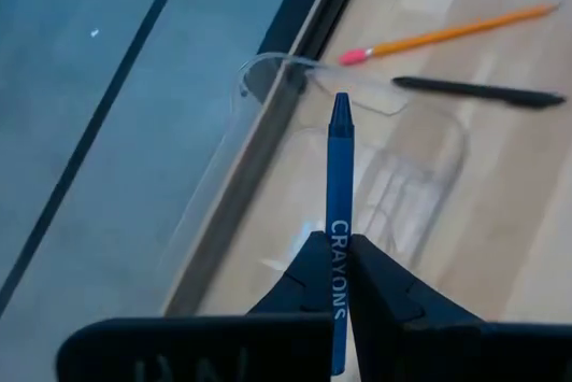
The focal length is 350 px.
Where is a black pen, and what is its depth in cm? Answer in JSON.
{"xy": [527, 98], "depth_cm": 29.7}
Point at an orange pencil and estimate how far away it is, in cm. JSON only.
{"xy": [357, 55], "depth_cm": 34.6}
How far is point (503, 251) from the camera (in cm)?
28.1
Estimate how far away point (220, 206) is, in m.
0.335
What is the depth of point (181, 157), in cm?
139.3
